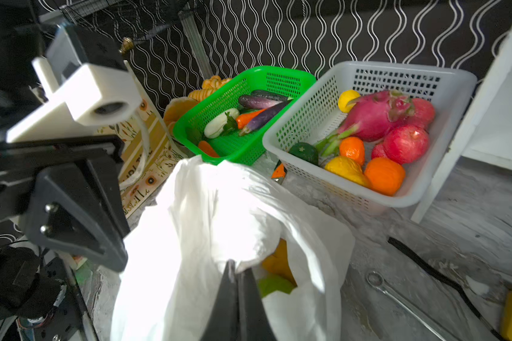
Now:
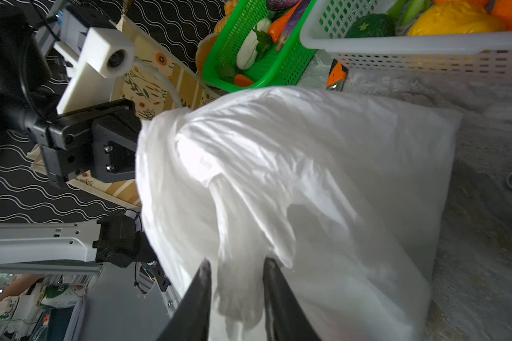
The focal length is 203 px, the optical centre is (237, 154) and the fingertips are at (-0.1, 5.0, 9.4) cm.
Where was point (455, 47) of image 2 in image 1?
[347, 187]
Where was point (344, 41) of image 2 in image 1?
[289, 155]
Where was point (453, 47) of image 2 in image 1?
[346, 187]
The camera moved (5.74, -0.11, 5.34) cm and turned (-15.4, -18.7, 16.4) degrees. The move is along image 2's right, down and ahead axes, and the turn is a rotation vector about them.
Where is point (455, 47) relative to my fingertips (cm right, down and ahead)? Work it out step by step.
Same point in image 1: (347, 187)
Lens distortion: small, but non-square pixels can throw off triangulation
Estimated depth ≈ 16.7 cm
Right of the camera ≈ 18.0 cm
Down from the camera ≈ -8.3 cm
Offset = (right, down, depth) − fingertips = (18.0, -8.3, 16.7) − (-0.1, 5.0, 9.4) = (18.1, -13.3, 7.3) cm
Between the fingers? no
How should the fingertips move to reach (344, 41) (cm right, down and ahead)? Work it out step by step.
Same point in image 1: (289, 155)
Lens distortion: small, but non-square pixels can throw off triangulation
Estimated depth ≈ 24.2 cm
Right of the camera ≈ 12.9 cm
Down from the camera ≈ -12.8 cm
Offset = (right, down, depth) − fingertips = (12.9, -12.8, 24.2) − (-0.1, 5.0, 9.4) = (13.0, -17.8, 14.8) cm
Between the fingers? no
